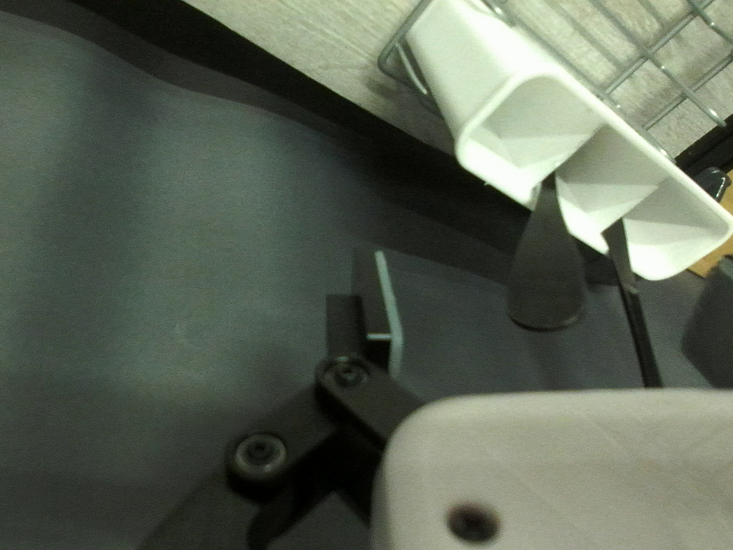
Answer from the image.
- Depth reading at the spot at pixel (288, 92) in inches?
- Relative to the camera, the spot at pixel (288, 92) sits at a depth of 11.8in.
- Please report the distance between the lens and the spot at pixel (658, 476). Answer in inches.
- The camera depth at the spot at pixel (658, 476) is 2.9in.
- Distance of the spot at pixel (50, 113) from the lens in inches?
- The picture puts the spot at pixel (50, 113) at a depth of 8.8in.
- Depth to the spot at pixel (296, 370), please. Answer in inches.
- The z-distance from the camera to the spot at pixel (296, 370) is 8.0in.
